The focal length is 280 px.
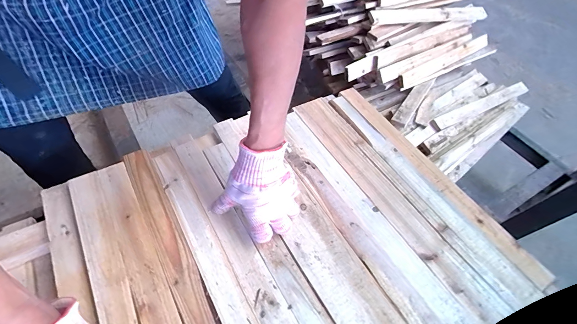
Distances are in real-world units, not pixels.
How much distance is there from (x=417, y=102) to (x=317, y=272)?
2.108 ft

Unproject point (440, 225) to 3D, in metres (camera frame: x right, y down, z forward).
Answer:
(0.252, 0.105, 0.468)

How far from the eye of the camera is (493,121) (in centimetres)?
88.5

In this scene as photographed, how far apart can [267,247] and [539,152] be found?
38.97 inches

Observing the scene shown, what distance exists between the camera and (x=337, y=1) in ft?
2.948

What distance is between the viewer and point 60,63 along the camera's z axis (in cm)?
47.2

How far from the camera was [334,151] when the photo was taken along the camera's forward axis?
0.541 m

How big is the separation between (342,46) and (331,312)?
79.7 cm

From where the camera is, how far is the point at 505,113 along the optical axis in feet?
3.014

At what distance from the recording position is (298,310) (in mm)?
374

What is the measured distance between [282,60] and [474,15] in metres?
1.021

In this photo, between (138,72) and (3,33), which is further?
(138,72)

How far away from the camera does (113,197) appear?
445 millimetres

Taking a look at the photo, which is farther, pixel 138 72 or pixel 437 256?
pixel 138 72

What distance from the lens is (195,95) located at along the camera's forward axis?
691 millimetres

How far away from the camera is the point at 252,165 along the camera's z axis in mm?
371

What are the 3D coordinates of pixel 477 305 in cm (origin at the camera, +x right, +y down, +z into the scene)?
(26.5, 20.2, 39.7)

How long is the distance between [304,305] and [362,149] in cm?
30.3

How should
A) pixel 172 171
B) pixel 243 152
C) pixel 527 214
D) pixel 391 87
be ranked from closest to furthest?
pixel 243 152, pixel 172 171, pixel 527 214, pixel 391 87

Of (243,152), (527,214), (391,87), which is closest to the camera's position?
(243,152)

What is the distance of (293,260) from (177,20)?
17.98 inches

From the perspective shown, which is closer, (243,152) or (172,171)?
(243,152)

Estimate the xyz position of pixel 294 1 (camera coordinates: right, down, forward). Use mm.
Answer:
(6, -167, 293)
